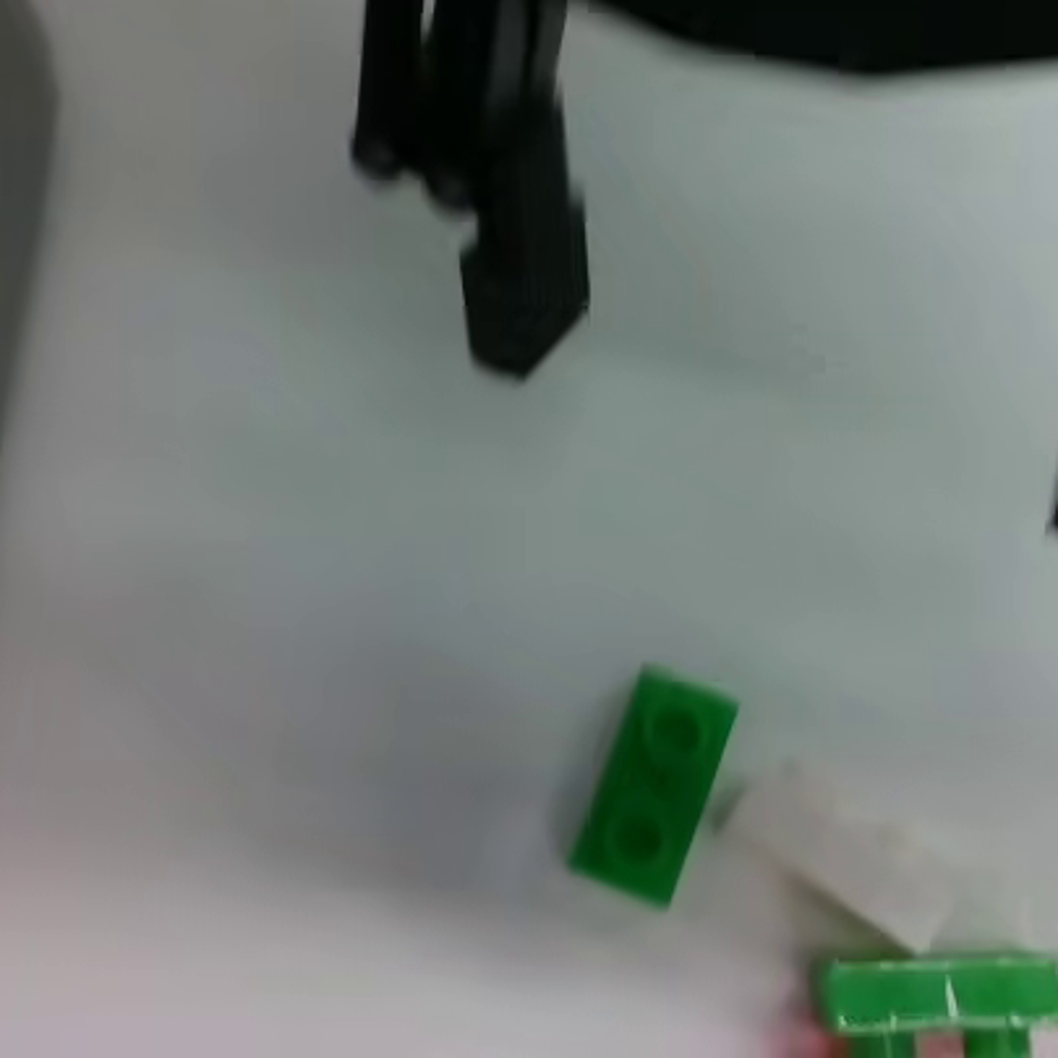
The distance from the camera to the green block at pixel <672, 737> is 0.229 metres.
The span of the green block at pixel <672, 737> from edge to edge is 0.015 metres.
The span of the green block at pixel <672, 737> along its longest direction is 0.030 metres.
